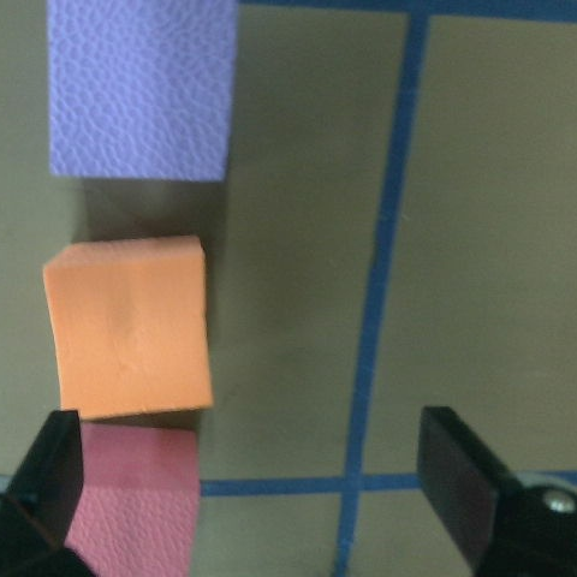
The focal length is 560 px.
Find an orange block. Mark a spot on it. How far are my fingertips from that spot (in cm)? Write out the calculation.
Where the fingertips would meet: pixel (249, 423), depth ≈ 15.9 cm
Orange block: pixel (125, 299), depth ≈ 21.3 cm
Ahead = object depth - fingertip depth = 21.3 - 15.9 = 5.4 cm
Right of the fingertips ≈ -4.3 cm
Down from the fingertips ≈ -3.4 cm
Distance = √(ahead² + right² + down²) = √(5.4² + (-4.3)² + (-3.4)²) = 7.7 cm
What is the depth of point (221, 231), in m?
0.263
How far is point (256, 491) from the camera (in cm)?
29.8
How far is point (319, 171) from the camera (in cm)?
25.9
